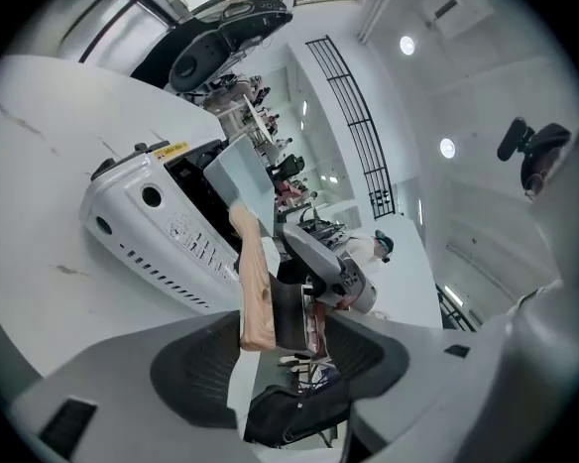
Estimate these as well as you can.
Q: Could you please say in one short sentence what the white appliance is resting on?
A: It is resting on a pale tabletop with marble-like veins.
Q: Which is closer to where the photo was taken from, the point at (418, 178) or the point at (159, 231)? Format: JSON
A: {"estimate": "point at (159, 231)"}
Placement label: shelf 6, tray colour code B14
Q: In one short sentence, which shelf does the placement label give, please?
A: The label gives shelf 6.
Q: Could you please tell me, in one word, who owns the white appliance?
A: Unknown
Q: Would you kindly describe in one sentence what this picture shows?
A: A tilted fisheye view shows a gripper with a wood-coloured piece near a white appliance on a pale surface, with a bright, busy room in the background.
